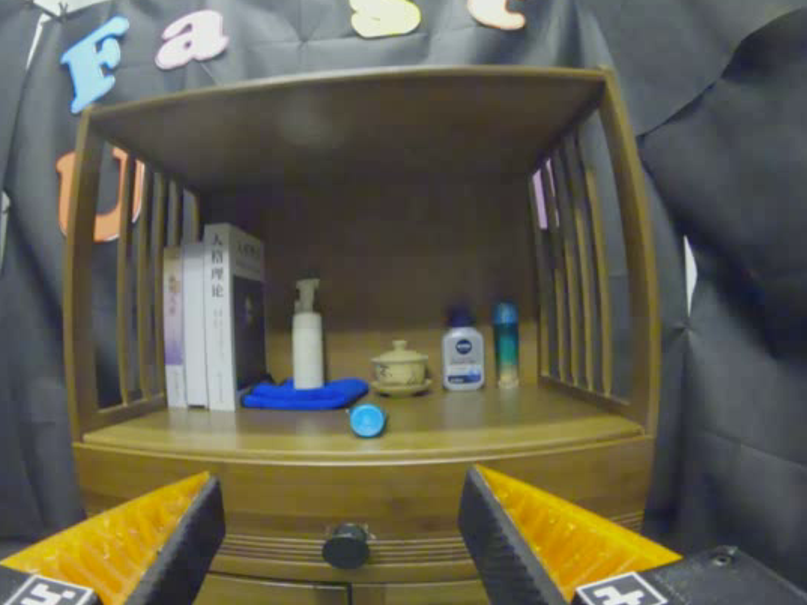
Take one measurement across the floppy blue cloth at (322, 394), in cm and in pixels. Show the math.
Real size ≈ 15.5 cm
Edges: (247, 394), (364, 394)
Apparent size = 364 − 247 = 117 px
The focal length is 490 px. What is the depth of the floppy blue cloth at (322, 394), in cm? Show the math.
Distance from the camera = focal length × real size / apparent size = 490 × 15.5 / 117 = 64.9 cm
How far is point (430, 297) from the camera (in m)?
0.735
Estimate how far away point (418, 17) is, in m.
1.164
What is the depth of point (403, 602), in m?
0.361
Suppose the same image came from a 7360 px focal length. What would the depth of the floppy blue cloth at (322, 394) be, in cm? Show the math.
Distance from the camera = focal length × real size / apparent size = 7360 × 15.5 / 117 = 975.0 cm
